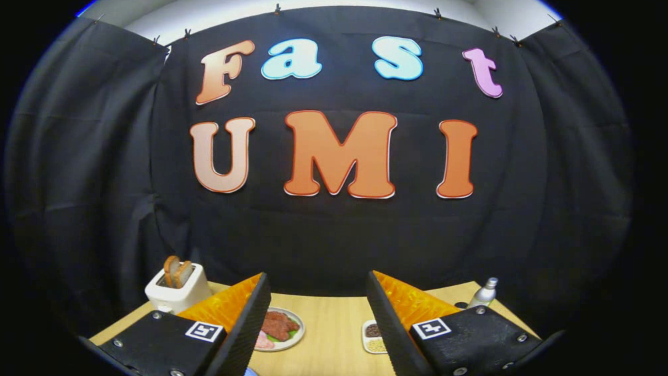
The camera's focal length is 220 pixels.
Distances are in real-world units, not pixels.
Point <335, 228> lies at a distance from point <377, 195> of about 7.4 inches.
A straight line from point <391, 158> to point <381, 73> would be 13.6 inches long.
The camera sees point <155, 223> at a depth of 28.3 inches.
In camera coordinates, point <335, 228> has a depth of 28.5 inches.
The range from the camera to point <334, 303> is 23.3 inches.
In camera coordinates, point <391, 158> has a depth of 26.7 inches.
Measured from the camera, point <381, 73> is 25.3 inches away.
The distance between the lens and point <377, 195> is 27.4 inches.
